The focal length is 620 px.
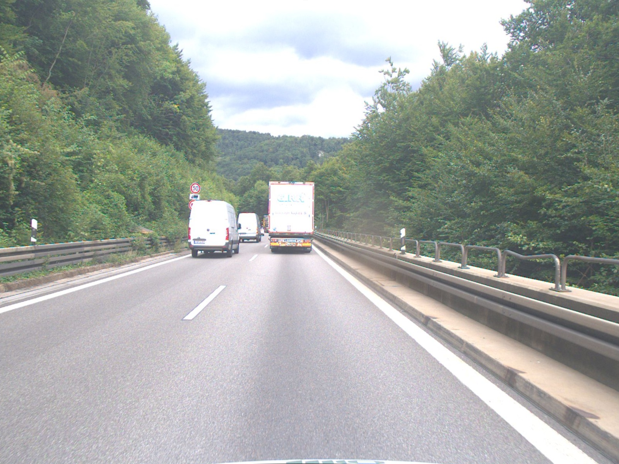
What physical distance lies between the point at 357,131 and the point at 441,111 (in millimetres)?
25212

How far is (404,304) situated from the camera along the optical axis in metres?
12.4

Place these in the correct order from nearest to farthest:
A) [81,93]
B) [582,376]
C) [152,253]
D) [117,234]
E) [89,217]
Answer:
[582,376]
[89,217]
[117,234]
[152,253]
[81,93]

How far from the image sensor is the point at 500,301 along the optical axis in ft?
28.3

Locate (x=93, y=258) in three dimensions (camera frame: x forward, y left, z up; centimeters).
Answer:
(2097, 727, -84)

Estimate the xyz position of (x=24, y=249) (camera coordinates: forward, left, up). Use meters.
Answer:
(15.16, 6.95, -0.42)

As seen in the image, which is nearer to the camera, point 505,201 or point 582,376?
point 582,376

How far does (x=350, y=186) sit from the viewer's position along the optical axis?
71.4m

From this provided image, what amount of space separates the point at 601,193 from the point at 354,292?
301 inches

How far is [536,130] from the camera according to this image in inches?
825

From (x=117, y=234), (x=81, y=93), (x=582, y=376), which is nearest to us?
(x=582, y=376)

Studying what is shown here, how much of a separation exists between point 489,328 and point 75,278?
1282 cm

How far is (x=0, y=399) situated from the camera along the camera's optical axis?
551cm

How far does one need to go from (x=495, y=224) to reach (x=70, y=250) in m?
15.6

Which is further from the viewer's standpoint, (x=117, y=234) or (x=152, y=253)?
(x=152, y=253)

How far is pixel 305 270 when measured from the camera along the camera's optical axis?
22692 mm

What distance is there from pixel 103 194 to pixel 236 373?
22256 millimetres

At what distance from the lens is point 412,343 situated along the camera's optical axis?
8530 mm

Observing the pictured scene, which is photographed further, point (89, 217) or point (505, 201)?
point (89, 217)

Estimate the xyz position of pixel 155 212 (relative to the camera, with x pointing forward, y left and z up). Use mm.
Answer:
(37343, 9245, 1109)

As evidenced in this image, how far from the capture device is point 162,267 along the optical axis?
23.1 meters

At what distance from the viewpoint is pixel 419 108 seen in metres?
60.6

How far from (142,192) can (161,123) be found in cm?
4809
